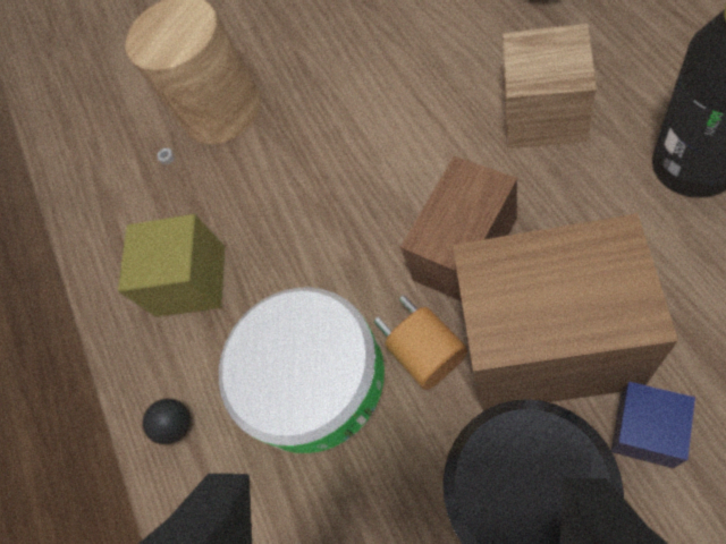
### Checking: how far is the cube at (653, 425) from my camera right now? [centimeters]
27.8 centimeters

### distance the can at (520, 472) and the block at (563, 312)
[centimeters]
9.3 centimeters

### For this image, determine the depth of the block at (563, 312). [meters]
0.258 meters

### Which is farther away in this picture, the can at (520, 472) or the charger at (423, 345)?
the charger

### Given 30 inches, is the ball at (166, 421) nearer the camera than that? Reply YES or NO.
YES

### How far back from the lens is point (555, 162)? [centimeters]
37.7 centimeters

